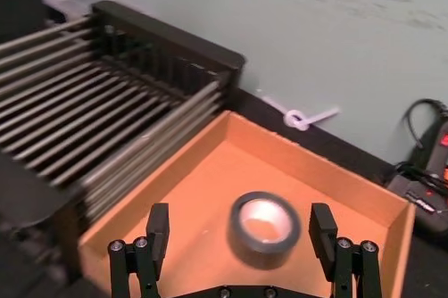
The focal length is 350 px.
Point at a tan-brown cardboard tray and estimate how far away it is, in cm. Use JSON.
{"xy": [235, 159], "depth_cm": 37.9}
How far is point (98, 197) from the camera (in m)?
0.244
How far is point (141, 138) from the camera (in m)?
0.272
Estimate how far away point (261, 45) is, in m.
0.449
